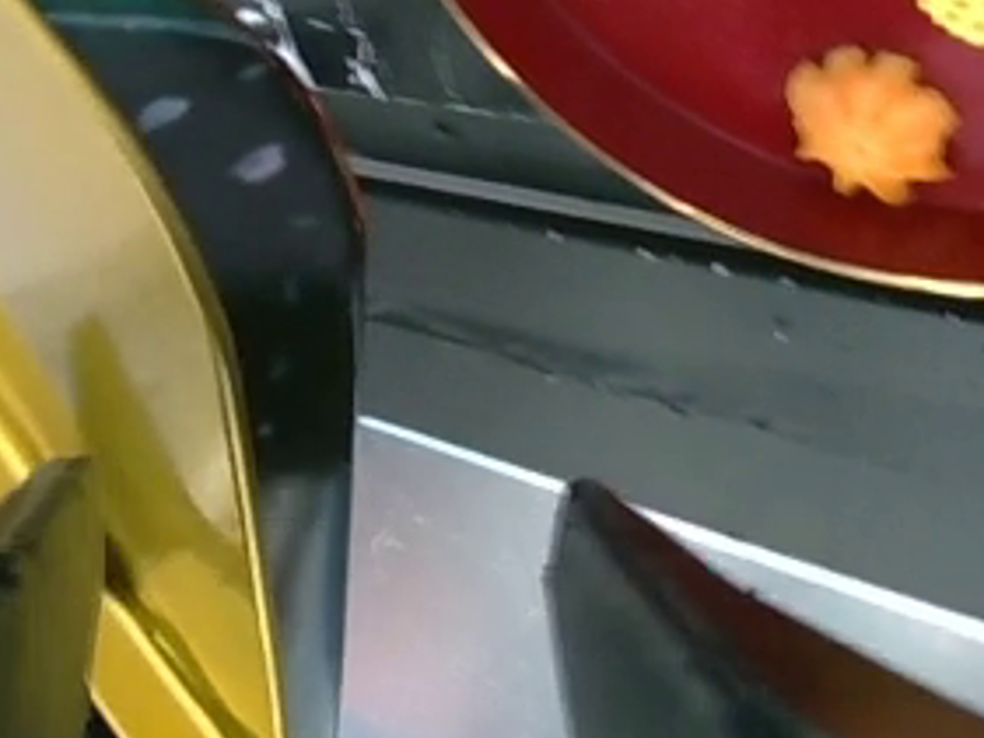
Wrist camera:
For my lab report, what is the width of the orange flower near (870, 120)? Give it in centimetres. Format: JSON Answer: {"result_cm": 4.0}
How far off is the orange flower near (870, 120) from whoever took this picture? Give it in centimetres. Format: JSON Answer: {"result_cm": 35.1}
